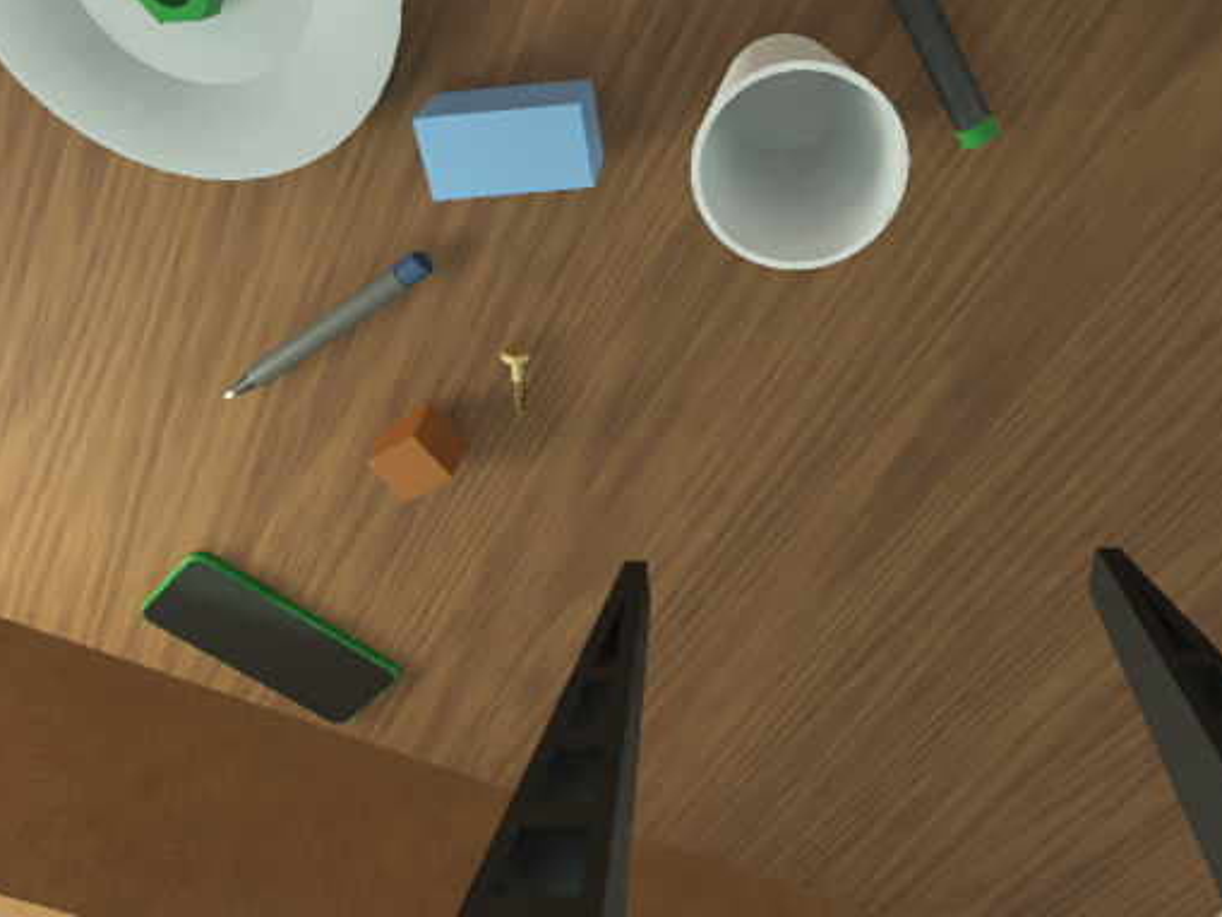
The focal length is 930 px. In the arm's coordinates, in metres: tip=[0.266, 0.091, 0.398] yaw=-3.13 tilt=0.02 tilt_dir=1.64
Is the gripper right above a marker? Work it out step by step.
Marker: at (937, 49)
Spot straight below the gripper: (776, 92)
Gap right in the picture ≈ 0.069 m
Gap up in the picture ≈ 0.019 m
Picture right, in the arm's axes = (cos(yaw), sin(yaw)) = (cos(-3.13), sin(-3.13)) = (-1.000, -0.012)
Picture up, in the arm's axes = (-sin(yaw), cos(yaw)) = (0.012, -1.000)
Move = gap right × picture right + gap up × picture up = 0.069 × (-1.000, -0.012) + 0.019 × (0.012, -1.000) = (-0.069, -0.020) m
Goal = tip + move = (0.266, 0.091) + (-0.069, -0.020) = (0.197, 0.071) m
Distance to move = √((-0.069)² + (-0.020)²) = 0.072 m
Lined up (within 0.02 m)? 0.072 ≥ 0.02, so no
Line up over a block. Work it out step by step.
Block: at (510, 140)
Spot straight below the gripper: (776, 92)
Gap right in the picture ≈ -0.116 m
Gap up in the picture ≈ -0.006 m
Picture right, in the arm's axes = (cos(yaw), sin(yaw)) = (cos(-3.13), sin(-3.13)) = (-1.000, -0.012)
Picture up, in the arm's axes = (-sin(yaw), cos(yaw)) = (0.012, -1.000)
Move = gap right × picture right + gap up × picture up = -0.116 × (-1.000, -0.012) + (-0.006) × (0.012, -1.000) = (0.116, 0.007) m
Goal = tip + move = (0.266, 0.091) + (0.116, 0.007) = (0.382, 0.098) m
Distance to move = √(0.116² + 0.007²) = 0.116 m
Lined up before moving (within 0.02 m)? 0.116 ≥ 0.02, so no
